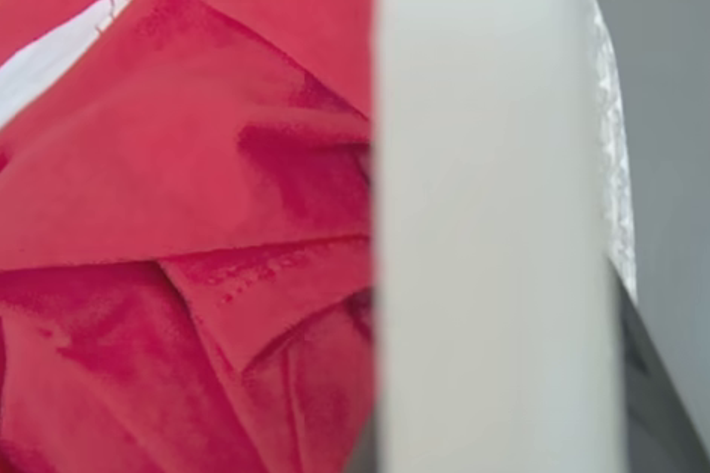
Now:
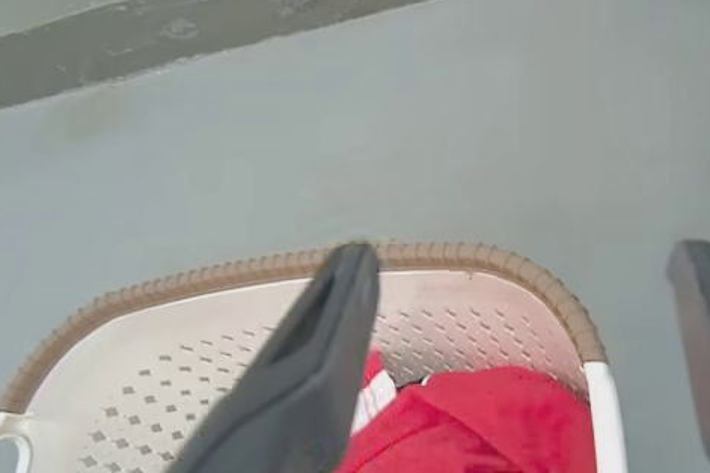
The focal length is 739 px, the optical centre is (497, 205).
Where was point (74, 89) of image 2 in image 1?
out of view
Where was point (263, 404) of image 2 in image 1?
on the gripper
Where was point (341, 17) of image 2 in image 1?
out of view
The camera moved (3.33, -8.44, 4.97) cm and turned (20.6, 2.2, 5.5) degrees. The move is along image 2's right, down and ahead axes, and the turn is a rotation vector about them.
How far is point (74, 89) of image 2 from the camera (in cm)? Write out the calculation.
Match in image 1: out of view, so can't triangulate
Depth by eye ≈ 66.8 cm
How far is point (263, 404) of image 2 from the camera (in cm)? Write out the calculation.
Match in image 1: it moves with the camera, so can't triangulate
Depth by eye ≈ 7.9 cm
